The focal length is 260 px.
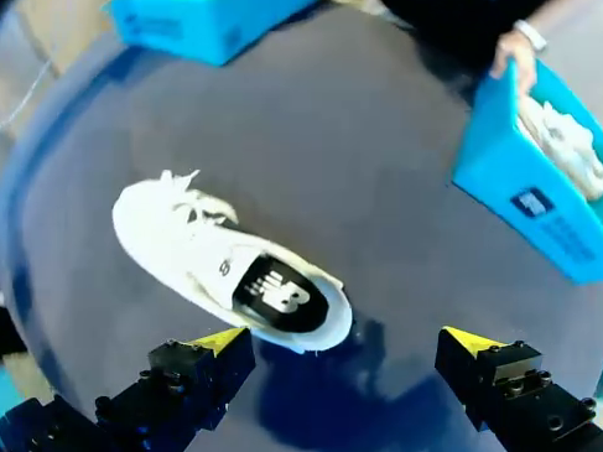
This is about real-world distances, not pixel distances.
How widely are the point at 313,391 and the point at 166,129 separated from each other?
0.401 metres

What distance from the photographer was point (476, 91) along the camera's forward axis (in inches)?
14.98

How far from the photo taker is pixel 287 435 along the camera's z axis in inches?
9.37

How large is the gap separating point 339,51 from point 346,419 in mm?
556

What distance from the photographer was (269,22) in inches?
14.90

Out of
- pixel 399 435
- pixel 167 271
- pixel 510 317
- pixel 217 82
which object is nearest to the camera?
pixel 167 271

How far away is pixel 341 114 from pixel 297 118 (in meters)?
0.062

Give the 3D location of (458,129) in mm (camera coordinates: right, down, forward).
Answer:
(250, -164, 350)

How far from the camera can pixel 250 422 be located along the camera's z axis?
0.241 metres

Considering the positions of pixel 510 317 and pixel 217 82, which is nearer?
pixel 510 317

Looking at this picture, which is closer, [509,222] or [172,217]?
[172,217]

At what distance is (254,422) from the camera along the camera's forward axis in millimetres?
241

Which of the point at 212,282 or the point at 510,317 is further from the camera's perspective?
the point at 510,317

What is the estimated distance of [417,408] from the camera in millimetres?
245

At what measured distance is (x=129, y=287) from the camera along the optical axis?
0.278 meters

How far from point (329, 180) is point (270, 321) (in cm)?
18.0

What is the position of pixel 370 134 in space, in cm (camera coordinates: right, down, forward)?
(9.2, -12.8, 33.7)

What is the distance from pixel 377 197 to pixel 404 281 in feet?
0.359

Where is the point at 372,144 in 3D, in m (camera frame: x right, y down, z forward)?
(0.093, -0.112, 0.333)

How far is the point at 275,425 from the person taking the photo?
9.52 inches

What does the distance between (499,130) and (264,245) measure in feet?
0.927

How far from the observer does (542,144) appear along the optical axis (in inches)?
11.86

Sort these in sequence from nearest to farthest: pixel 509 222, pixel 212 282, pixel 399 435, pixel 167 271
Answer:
pixel 212 282, pixel 167 271, pixel 399 435, pixel 509 222
